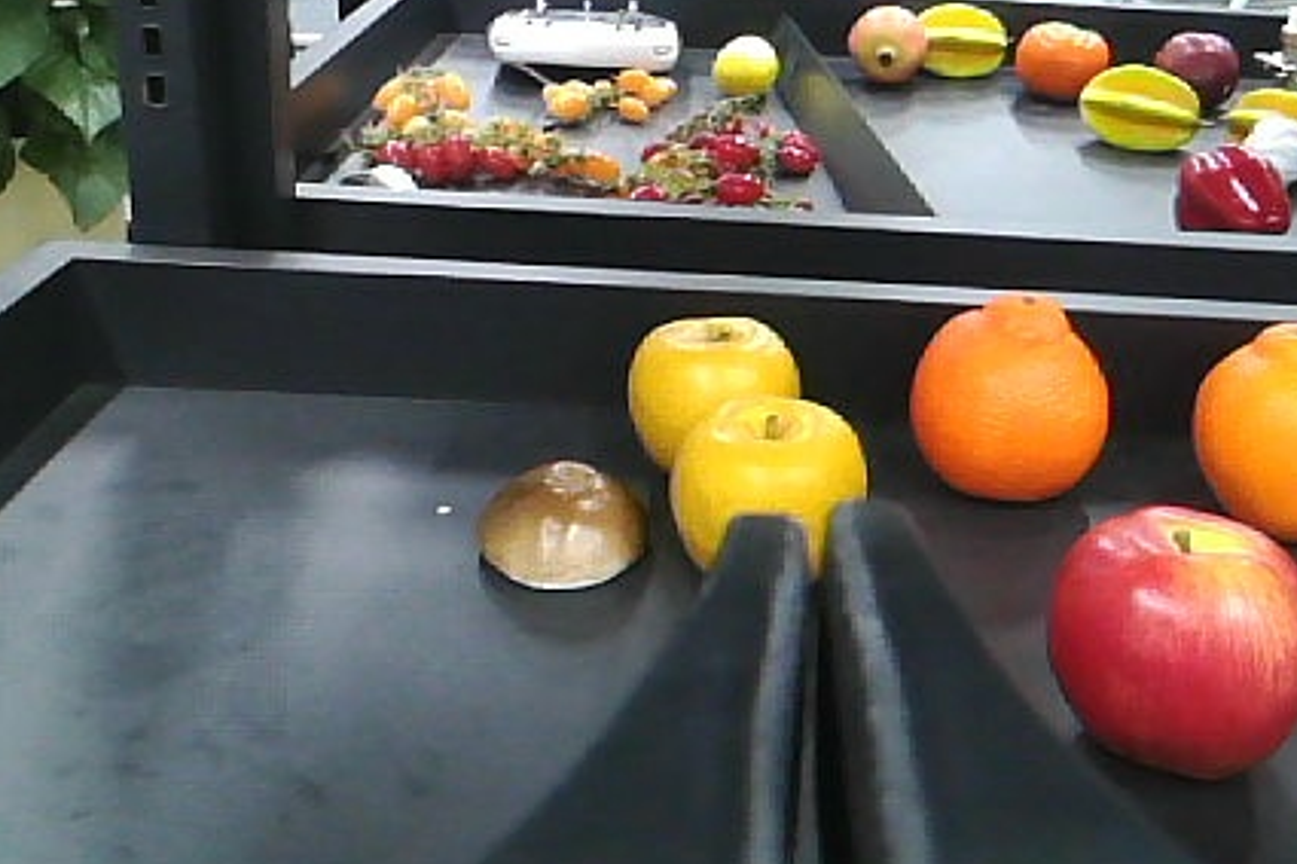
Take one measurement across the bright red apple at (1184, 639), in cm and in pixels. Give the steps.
Real span ≈ 8.8 cm
Edges: (1154, 763), (1215, 517)
Span in the image = √((1215 - 1154)² + (763 - 517)²) = 253 px
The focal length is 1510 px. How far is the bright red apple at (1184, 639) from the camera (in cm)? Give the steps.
Distance from the camera = focal length · real span / span in the image = 1510 · 8.8 / 253 = 52.5 cm
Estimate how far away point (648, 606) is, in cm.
60.9
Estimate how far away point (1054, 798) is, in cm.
7.8
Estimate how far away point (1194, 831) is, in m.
0.510
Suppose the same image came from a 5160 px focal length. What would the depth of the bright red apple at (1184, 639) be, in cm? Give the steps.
Distance from the camera = focal length · real span / span in the image = 5160 · 8.8 / 253 = 179.5 cm
